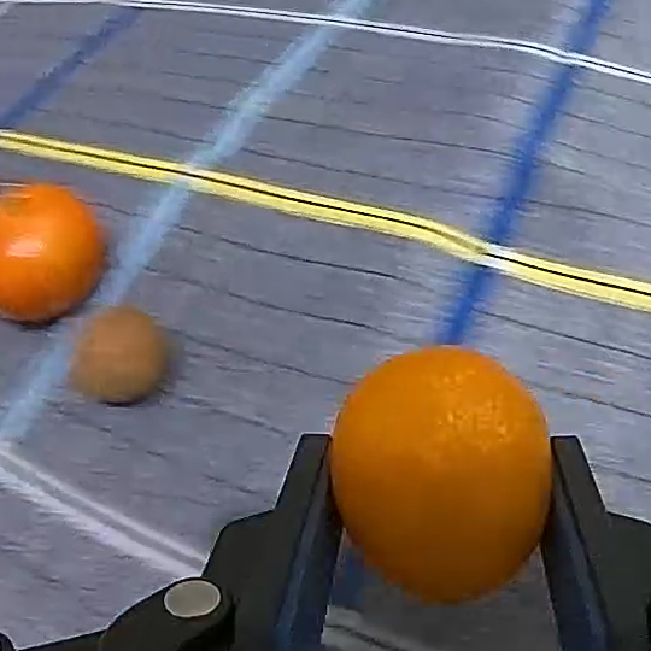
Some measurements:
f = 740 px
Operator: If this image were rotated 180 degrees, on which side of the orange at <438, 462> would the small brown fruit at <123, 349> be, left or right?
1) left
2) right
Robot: 2) right
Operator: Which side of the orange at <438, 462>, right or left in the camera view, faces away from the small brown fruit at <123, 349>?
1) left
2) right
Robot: 2) right
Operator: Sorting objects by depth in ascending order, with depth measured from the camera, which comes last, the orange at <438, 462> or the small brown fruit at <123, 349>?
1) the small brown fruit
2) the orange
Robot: 1) the small brown fruit
